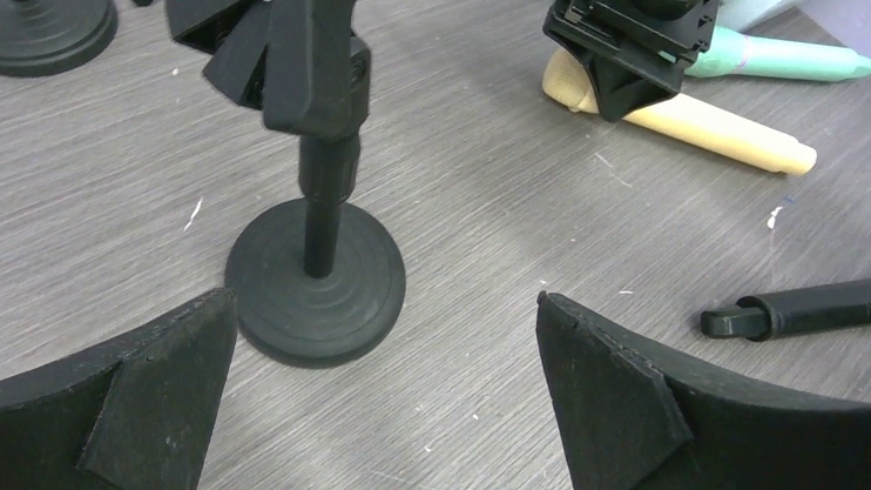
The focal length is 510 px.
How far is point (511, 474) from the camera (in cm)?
28.4
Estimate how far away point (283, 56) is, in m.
0.118
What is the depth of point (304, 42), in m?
0.117
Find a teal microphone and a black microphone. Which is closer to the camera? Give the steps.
Teal microphone: at (789, 61), depth ≈ 47.1 cm
Black microphone: at (814, 304), depth ≈ 33.7 cm
Compare the depths: 33.7 < 47.1
Answer: black microphone
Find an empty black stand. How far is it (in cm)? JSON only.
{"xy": [316, 167], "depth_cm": 19.8}
